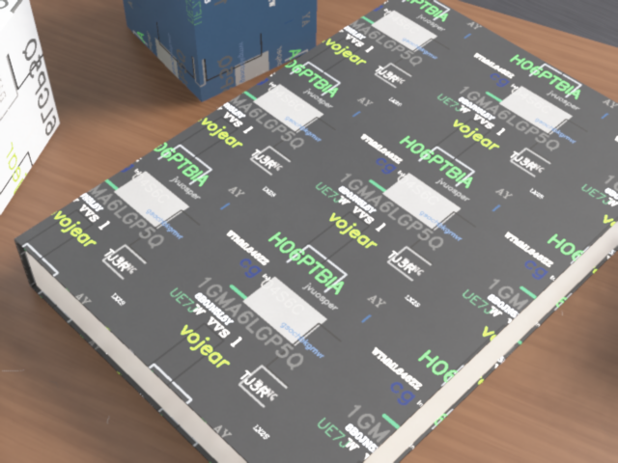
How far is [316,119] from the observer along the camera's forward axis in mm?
424

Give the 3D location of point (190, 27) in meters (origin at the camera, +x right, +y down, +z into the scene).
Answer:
(-0.054, -0.093, 0.444)

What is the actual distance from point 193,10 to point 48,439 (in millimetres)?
195

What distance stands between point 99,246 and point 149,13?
0.497 ft

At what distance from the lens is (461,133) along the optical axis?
42.0 centimetres

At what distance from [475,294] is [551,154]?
0.275 ft

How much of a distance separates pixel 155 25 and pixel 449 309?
21.6 cm

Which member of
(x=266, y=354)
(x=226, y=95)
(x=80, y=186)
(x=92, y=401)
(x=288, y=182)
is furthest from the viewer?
(x=226, y=95)

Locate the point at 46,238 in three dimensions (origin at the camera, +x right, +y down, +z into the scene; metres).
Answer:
(-0.102, 0.003, 0.379)

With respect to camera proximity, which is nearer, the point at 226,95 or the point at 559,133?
the point at 559,133

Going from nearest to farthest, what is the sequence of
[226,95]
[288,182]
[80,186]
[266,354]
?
[266,354] < [288,182] < [80,186] < [226,95]

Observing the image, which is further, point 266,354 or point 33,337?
point 33,337

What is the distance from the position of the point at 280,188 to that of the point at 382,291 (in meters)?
0.065

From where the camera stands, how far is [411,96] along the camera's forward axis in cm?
43.4

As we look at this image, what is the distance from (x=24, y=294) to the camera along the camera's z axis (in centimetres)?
40.1

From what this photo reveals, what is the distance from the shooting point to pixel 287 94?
43.4 cm

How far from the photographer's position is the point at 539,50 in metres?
0.505

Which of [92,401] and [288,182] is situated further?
[288,182]

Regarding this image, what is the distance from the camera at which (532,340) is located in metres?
0.389

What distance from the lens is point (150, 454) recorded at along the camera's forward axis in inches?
13.98

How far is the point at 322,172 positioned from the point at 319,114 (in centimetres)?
3.5

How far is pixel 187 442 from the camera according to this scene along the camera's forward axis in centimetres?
35.8

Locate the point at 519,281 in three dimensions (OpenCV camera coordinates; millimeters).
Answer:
(79, 19, 368)
